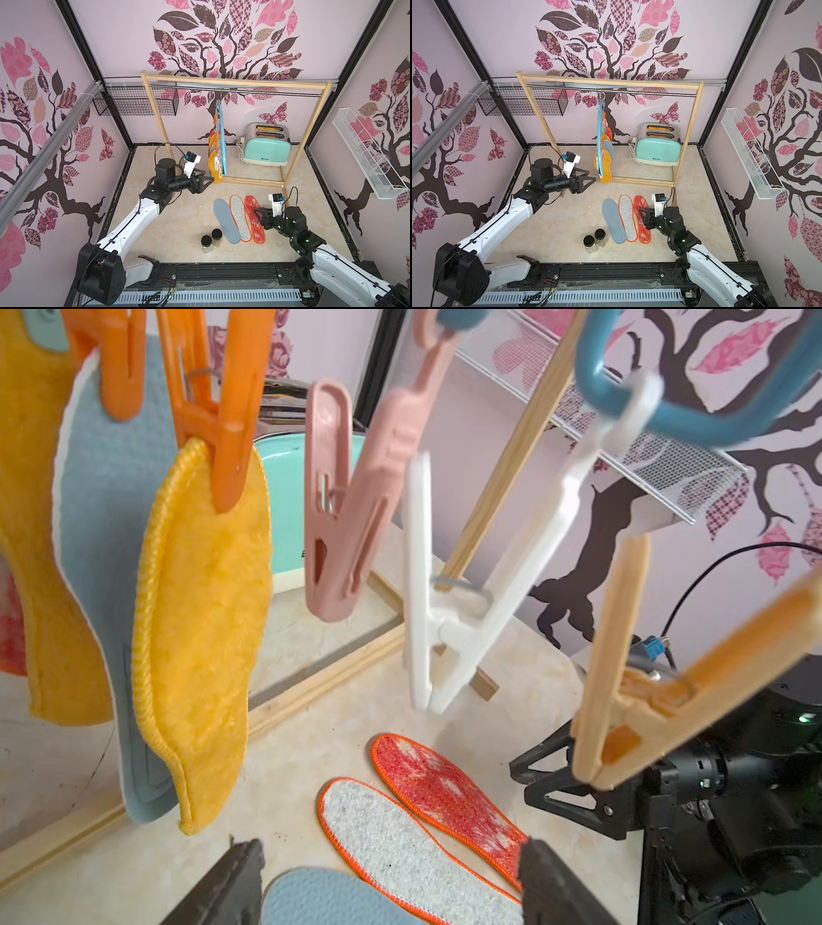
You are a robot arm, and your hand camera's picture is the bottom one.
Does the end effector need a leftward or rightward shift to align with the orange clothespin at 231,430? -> Left for the orange clothespin at 231,430.
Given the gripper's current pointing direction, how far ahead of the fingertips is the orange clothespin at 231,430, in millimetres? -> About 70 millimetres, forward only.
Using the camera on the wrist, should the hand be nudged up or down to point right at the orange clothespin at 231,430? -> Direction: up.
